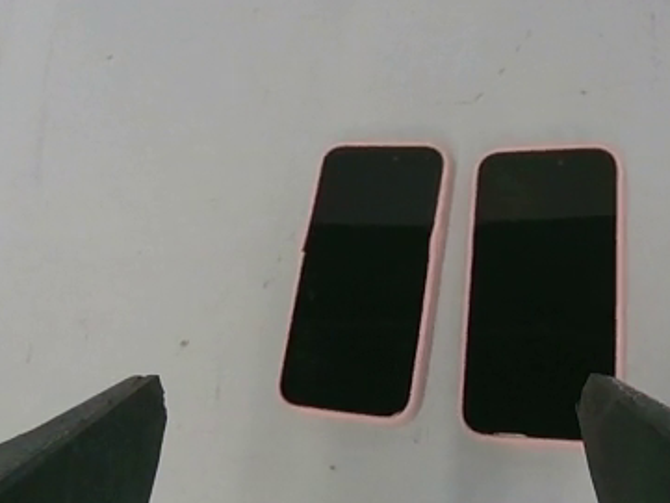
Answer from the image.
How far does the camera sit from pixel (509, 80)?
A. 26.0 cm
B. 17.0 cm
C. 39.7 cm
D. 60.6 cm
C. 39.7 cm
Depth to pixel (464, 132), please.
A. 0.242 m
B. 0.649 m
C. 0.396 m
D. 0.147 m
C. 0.396 m
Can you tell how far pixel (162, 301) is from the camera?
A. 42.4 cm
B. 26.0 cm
A. 42.4 cm
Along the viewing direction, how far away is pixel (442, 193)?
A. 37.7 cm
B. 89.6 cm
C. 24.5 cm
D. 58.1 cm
A. 37.7 cm
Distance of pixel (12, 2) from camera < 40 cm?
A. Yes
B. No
B. No
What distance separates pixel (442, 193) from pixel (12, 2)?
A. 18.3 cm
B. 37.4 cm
B. 37.4 cm
